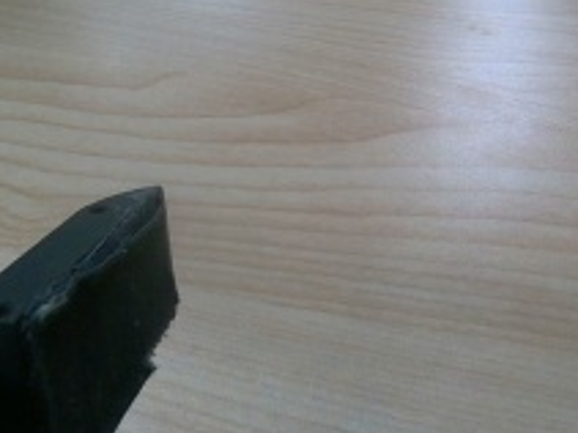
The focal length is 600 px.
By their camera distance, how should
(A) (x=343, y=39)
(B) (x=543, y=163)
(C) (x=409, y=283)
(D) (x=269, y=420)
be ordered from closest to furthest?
(D) (x=269, y=420) < (C) (x=409, y=283) < (B) (x=543, y=163) < (A) (x=343, y=39)

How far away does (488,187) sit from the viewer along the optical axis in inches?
6.76

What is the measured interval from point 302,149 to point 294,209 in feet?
0.09

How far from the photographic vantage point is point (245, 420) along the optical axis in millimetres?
129

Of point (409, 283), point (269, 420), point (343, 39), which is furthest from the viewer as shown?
point (343, 39)

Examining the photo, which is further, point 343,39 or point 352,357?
point 343,39

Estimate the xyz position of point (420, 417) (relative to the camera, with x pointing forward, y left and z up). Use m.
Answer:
(0.126, -0.028, -0.043)

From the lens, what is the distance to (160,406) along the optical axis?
13.2cm

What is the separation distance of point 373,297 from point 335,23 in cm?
13.6

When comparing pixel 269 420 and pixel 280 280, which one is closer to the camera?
pixel 269 420

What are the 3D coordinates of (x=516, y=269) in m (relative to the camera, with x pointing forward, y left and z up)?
(0.150, -0.060, -0.014)

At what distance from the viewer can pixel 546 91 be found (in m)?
0.20

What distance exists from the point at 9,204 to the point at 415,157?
116 mm

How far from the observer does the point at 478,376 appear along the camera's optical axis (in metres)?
0.13

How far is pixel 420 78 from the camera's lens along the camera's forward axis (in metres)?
0.21

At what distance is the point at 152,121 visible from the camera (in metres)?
0.20

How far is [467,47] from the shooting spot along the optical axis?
0.23m

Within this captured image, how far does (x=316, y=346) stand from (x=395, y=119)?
0.09 meters

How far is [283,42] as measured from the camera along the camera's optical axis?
0.23m

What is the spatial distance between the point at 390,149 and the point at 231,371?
85mm

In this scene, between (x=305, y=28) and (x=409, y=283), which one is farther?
(x=305, y=28)

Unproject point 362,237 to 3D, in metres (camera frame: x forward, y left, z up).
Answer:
(0.161, -0.020, -0.005)
